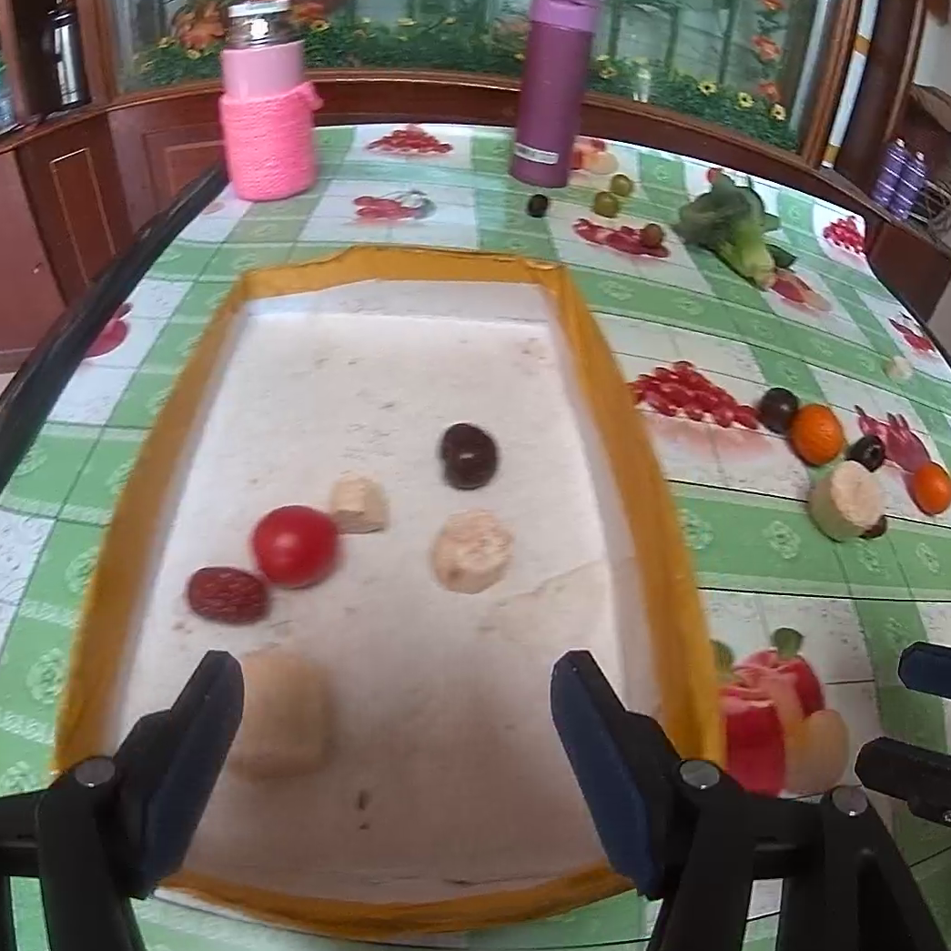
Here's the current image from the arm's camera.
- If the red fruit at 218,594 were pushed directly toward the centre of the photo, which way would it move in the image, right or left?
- right
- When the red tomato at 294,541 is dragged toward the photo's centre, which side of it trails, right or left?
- left
